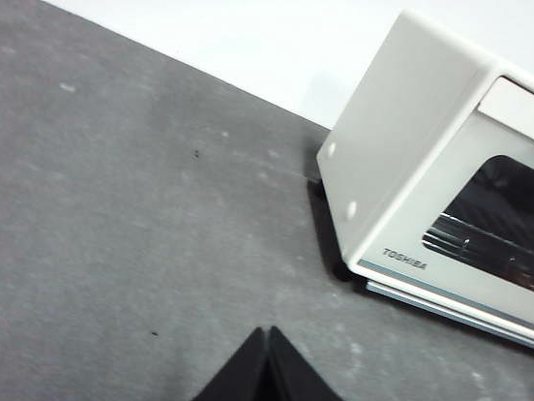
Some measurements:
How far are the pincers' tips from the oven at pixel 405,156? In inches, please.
Approximately 9.7 inches.
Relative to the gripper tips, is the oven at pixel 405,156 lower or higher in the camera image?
Higher.
